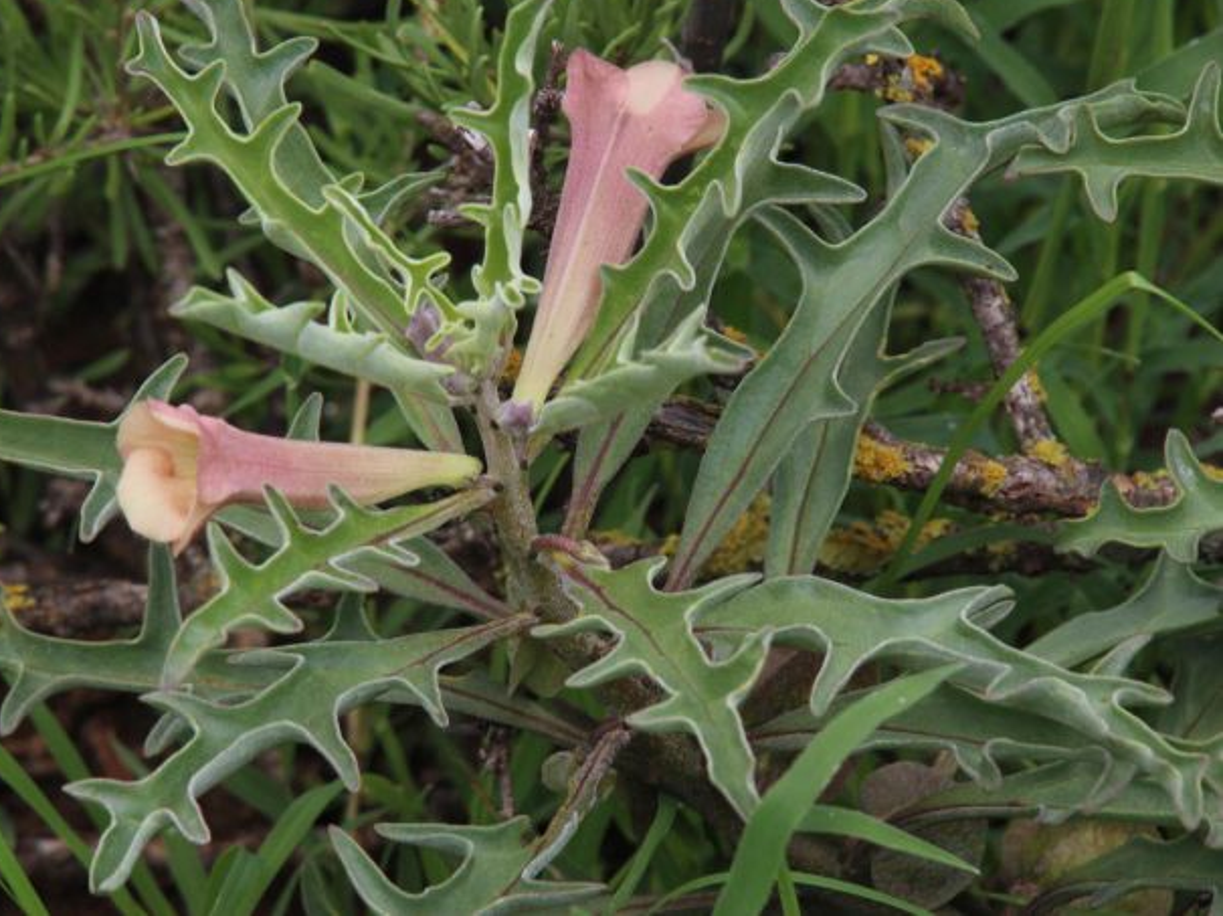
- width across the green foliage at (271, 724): 2.3 centimeters
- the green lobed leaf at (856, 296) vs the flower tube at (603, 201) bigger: The green lobed leaf
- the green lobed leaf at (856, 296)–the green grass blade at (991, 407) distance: 3.3 centimeters
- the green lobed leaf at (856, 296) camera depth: 42.6 centimeters
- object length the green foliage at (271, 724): 6.6 centimeters
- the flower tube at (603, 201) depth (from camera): 41.5 centimeters
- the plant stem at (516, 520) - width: 0.6 centimeters
